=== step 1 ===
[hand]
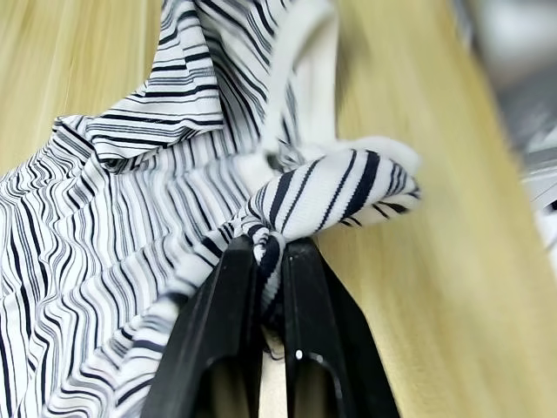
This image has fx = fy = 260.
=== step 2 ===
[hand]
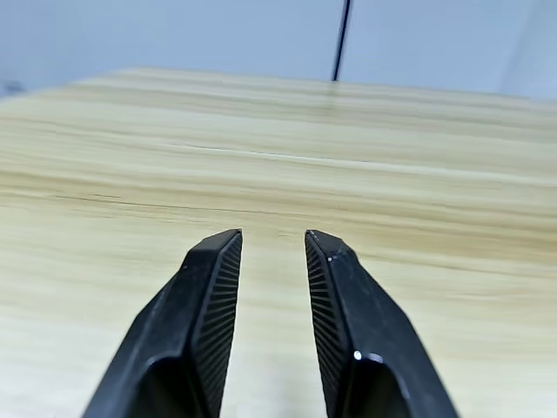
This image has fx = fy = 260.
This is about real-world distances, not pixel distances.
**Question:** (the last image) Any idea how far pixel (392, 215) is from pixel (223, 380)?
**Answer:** 166mm

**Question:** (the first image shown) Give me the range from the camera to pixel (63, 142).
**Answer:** 244mm

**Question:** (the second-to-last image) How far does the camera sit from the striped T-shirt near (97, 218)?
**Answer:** 205mm

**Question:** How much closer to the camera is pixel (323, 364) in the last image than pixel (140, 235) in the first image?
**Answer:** 111mm

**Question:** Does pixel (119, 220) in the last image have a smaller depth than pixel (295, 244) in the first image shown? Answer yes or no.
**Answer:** no

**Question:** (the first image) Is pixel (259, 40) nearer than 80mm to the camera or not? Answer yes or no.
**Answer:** no

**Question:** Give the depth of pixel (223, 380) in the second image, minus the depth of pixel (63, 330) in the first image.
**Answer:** -112mm

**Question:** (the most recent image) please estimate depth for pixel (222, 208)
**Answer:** 191mm

